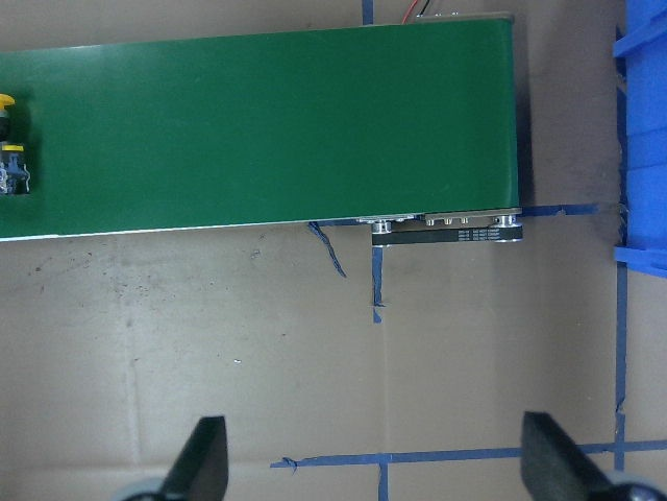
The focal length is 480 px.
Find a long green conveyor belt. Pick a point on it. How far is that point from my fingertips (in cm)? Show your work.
Where the fingertips would meet: at (371, 425), depth ≈ 16.0 cm
Long green conveyor belt: at (331, 124), depth ≈ 39.0 cm
Ahead = object depth - fingertip depth = 39.0 - 16.0 = 23.0 cm
Right of the fingertips ≈ -1.5 cm
Down from the fingertips ≈ -15.9 cm
Total distance = √(ahead² + right² + down²) = √(23.0² + (-1.5)² + (-15.9)²) = 28.0 cm
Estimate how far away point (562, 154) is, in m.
0.46
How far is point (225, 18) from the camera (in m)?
0.45
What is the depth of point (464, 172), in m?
0.39
